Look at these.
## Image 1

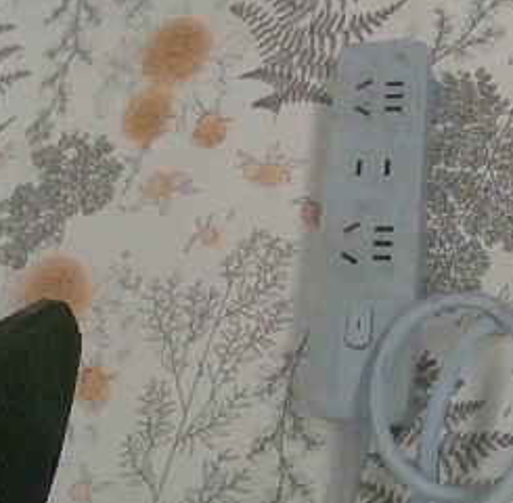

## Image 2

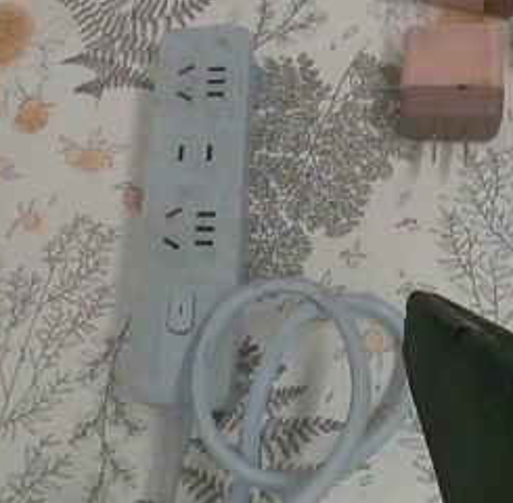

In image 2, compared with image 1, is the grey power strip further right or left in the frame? left
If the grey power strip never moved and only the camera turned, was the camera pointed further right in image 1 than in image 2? no
